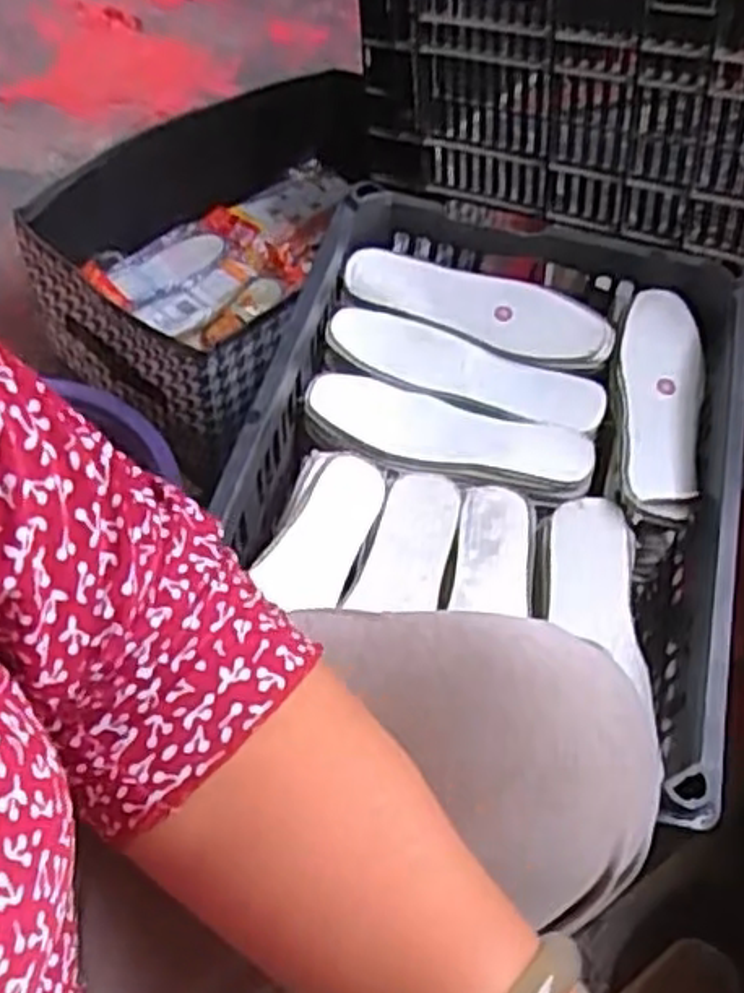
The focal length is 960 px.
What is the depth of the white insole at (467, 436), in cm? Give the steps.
Endpoints: (305, 400), (593, 475)
Physical size: about 23.3 cm
Size in pixels = sqrt((593 - 305)^2 + (475 - 400)^2) = 298 px
Depth = focal length * physical size / size in pixels = 960 * 23.3 / 298 = 75.1 cm
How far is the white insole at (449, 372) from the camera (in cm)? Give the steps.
Endpoints: (326, 326), (604, 419)
Physical size: about 23.9 cm
Size in pixels = sqrt((604 - 326)^2 + (419 - 326)^2) = 293 px
Depth = focal length * physical size / size in pixels = 960 * 23.9 / 293 = 78.3 cm
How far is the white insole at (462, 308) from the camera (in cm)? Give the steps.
Endpoints: (347, 262), (613, 351)
Physical size: about 23.4 cm
Size in pixels = sqrt((613 - 347)^2 + (351 - 262)^2) = 280 px
Depth = focal length * physical size / size in pixels = 960 * 23.4 / 280 = 80.2 cm
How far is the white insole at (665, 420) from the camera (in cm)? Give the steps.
Endpoints: (659, 289), (659, 518)
Physical size: about 17.9 cm
Size in pixels = 518 - 289 = 229 px
Depth = focal length * physical size / size in pixels = 960 * 17.9 / 229 = 75.0 cm
